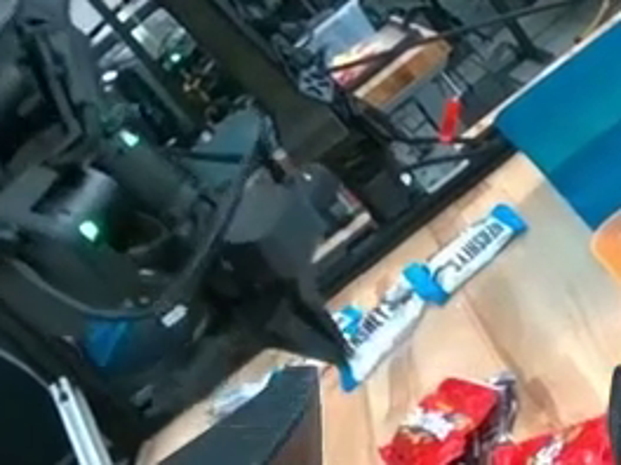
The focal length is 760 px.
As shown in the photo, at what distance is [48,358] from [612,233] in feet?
1.967

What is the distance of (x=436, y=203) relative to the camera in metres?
0.742

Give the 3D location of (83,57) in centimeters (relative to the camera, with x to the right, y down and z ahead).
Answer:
(-11.9, -9.3, 43.5)

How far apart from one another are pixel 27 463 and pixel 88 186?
129.93 inches

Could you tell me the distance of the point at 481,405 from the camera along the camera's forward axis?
0.399 metres

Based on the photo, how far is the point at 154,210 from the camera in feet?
1.443

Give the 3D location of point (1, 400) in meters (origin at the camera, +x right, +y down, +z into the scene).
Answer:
(-1.244, 0.691, 3.273)

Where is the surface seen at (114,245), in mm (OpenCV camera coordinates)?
(-96, 7, 400)

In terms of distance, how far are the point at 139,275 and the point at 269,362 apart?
34.9 centimetres

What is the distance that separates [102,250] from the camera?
0.388 m

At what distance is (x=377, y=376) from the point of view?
0.554 metres

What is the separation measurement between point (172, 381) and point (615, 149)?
51.5cm

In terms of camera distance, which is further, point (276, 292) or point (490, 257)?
point (490, 257)

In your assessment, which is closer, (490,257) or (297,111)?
(490,257)

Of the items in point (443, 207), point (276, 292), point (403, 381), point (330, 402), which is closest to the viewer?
point (276, 292)

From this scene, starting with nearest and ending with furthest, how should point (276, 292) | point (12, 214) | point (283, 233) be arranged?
point (12, 214) → point (283, 233) → point (276, 292)

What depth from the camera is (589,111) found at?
616mm

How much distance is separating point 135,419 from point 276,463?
777 mm

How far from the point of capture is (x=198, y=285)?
1.490 feet

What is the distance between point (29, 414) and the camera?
10.748 feet

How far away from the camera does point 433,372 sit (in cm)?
49.9

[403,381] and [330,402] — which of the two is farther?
[330,402]

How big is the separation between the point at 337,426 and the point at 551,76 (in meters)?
0.328
